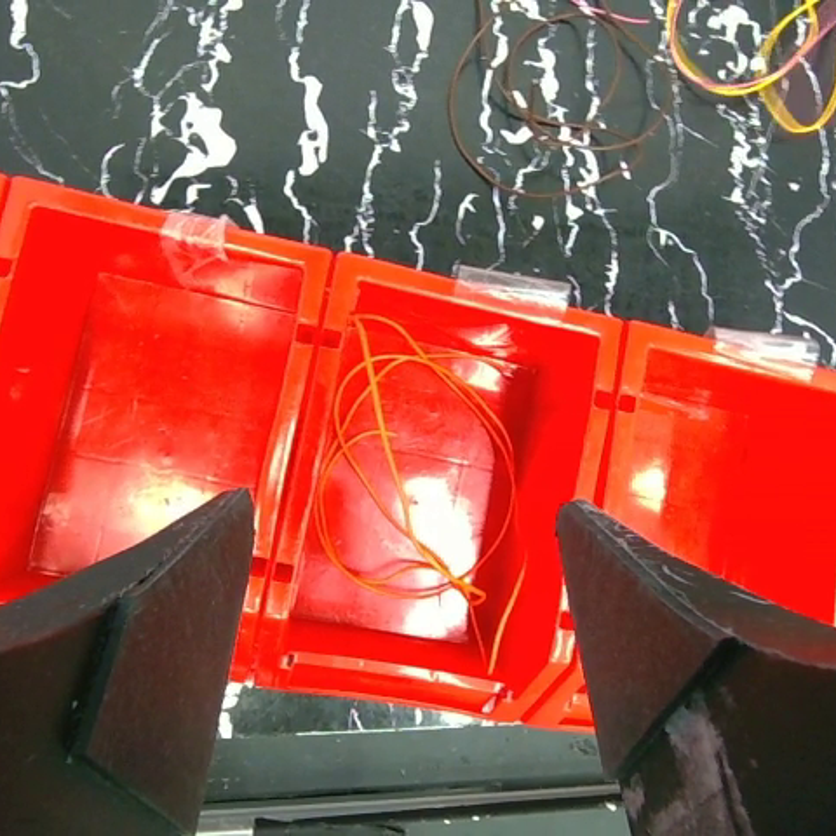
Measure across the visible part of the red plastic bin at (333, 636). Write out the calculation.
Real size ≈ 17.1 cm
Opposite edges: (404, 701), (479, 298)
Size in the image = √((479 − 404)² + (701 − 298)²) = 410 px
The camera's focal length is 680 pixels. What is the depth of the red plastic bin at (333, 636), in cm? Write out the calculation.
Depth = focal length × real size / size in the image = 680 × 17.1 / 410 = 28.4 cm
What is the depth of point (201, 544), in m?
0.108
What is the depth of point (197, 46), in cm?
33.8
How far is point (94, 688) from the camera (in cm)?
7.1
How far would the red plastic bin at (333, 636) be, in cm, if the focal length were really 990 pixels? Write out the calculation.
Depth = focal length × real size / size in the image = 990 × 17.1 / 410 = 41.3 cm
